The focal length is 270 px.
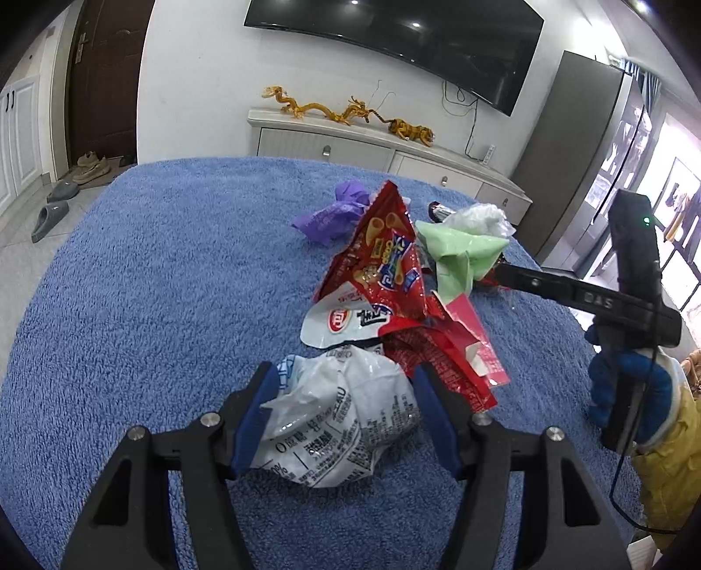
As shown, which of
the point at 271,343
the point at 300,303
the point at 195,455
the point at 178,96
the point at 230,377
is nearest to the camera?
the point at 195,455

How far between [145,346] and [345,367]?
0.113 m

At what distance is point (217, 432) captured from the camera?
0.218 feet

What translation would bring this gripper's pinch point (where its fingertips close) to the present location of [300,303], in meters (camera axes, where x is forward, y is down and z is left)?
(0.040, -0.029, 0.029)

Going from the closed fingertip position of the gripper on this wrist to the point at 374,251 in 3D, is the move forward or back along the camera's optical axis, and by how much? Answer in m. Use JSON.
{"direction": "forward", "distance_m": 0.031}

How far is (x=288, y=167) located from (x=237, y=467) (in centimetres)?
33.2

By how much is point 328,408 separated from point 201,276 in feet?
0.418

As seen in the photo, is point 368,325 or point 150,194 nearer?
point 368,325

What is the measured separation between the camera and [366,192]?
24.8 centimetres

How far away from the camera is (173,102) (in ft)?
2.587

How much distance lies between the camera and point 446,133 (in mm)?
1302

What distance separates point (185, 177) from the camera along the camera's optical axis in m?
0.250

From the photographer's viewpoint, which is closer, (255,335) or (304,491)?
(304,491)

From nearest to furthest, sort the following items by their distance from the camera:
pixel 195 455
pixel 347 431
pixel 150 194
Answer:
pixel 195 455
pixel 347 431
pixel 150 194

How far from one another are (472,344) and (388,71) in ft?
4.596

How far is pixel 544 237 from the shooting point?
1470mm

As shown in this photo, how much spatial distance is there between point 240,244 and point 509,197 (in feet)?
5.844

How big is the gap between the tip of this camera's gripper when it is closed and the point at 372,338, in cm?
2.1

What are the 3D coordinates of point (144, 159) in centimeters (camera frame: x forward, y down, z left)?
(93.0, -67.5, 100.7)

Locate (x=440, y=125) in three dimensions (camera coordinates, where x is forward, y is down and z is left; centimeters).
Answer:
(125.8, -97.9, -54.4)

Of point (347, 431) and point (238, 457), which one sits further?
point (347, 431)

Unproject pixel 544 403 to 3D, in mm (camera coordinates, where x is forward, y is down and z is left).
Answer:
(159, 86, -158)

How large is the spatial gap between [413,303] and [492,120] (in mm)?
1839

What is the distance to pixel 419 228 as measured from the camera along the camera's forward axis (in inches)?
8.42

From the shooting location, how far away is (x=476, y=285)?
9.34 inches

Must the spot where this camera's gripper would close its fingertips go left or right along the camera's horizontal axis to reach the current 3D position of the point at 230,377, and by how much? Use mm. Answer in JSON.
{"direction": "left", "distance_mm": 59}

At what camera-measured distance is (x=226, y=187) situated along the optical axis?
0.250m
